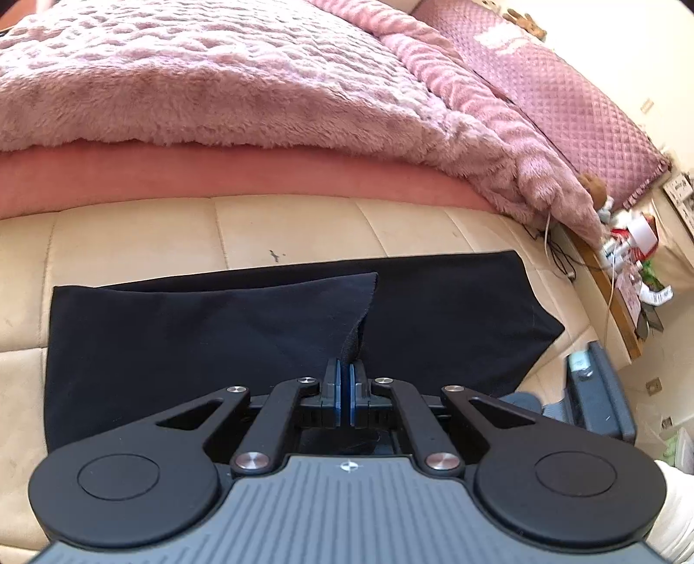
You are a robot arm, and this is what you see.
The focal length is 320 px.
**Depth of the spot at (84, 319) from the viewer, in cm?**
Close to 20 centimetres.

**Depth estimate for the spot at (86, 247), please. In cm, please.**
Somewhere near 25 centimetres.

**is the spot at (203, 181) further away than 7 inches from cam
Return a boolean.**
true

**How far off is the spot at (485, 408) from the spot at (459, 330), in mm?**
roughly 317 millimetres

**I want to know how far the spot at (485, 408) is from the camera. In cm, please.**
It's 8 centimetres away.

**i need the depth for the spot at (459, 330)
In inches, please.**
It's 15 inches away.

